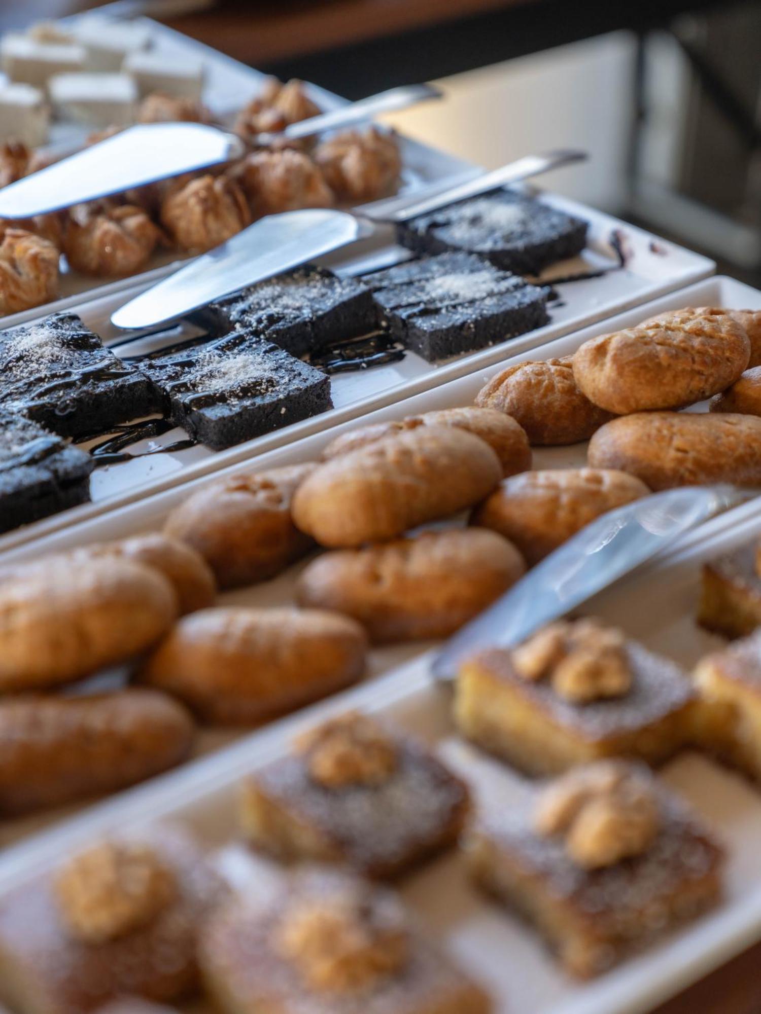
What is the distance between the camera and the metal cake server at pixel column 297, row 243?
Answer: 73.5cm.
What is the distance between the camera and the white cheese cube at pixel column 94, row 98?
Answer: 86.7cm.
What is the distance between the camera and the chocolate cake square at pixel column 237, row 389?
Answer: 63.5cm.
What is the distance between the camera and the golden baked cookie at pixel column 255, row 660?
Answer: 49.8cm.
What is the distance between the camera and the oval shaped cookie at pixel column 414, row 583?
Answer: 52.2cm.
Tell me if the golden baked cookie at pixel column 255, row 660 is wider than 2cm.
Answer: Yes.
